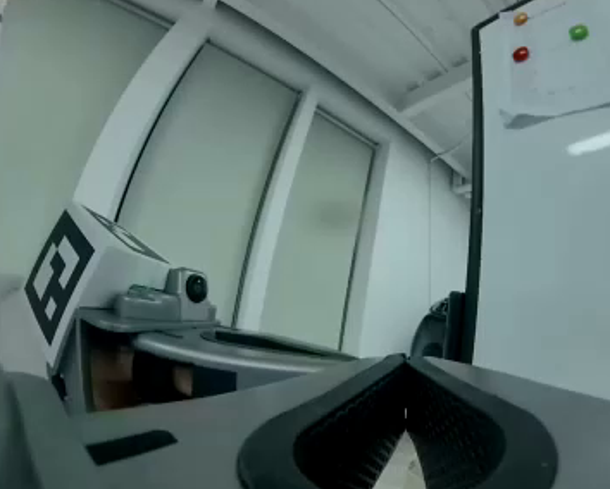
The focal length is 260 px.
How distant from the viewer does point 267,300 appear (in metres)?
2.031

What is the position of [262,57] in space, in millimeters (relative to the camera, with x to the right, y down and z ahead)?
(-411, -1378, 1783)

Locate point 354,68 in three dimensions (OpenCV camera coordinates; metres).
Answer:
(0.297, -1.384, 1.781)

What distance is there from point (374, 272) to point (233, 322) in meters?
1.177

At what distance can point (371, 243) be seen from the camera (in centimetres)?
220.8

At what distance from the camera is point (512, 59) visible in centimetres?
27.3

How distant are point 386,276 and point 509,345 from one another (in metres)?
2.089

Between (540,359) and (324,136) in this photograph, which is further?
(324,136)

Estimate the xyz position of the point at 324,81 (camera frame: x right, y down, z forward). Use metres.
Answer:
(0.085, -1.308, 1.921)

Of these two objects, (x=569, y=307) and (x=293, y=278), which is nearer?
(x=569, y=307)

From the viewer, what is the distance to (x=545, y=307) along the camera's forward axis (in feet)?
0.647

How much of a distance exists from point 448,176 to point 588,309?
2825 millimetres

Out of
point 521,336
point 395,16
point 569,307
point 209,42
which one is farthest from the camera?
point 209,42

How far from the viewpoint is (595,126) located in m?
0.156

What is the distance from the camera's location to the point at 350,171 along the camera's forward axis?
2259 mm

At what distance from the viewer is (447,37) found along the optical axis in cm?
121.1

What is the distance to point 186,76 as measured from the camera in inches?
69.25

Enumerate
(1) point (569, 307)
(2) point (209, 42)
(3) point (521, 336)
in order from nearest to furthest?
(1) point (569, 307) < (3) point (521, 336) < (2) point (209, 42)

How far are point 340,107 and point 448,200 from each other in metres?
1.556

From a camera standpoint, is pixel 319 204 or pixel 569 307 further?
pixel 319 204

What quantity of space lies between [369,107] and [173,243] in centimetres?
185.9

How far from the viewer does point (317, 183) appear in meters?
2.151

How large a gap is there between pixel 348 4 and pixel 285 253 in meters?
1.800
